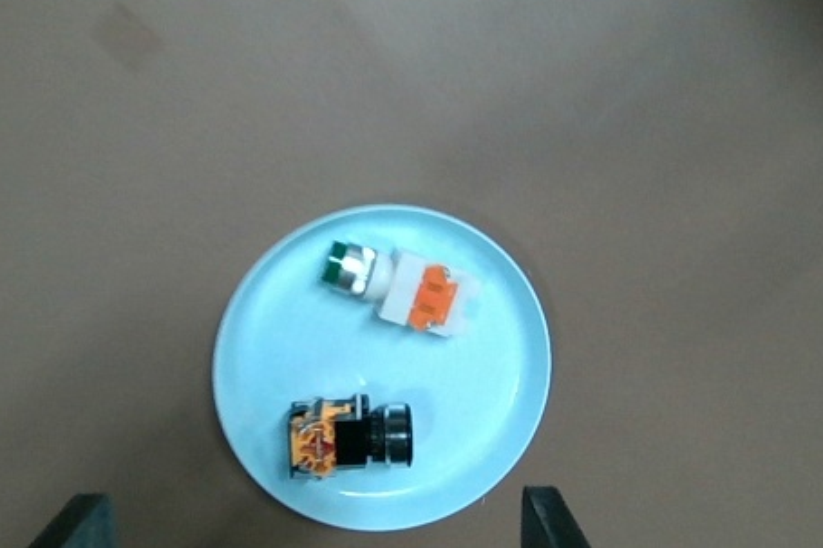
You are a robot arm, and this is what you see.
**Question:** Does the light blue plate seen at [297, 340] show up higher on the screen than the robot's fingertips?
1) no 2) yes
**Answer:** 2)

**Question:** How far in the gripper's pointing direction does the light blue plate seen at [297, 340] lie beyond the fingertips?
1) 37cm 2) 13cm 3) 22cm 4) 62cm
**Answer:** 3)

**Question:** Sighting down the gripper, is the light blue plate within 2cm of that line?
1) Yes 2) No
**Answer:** 2)

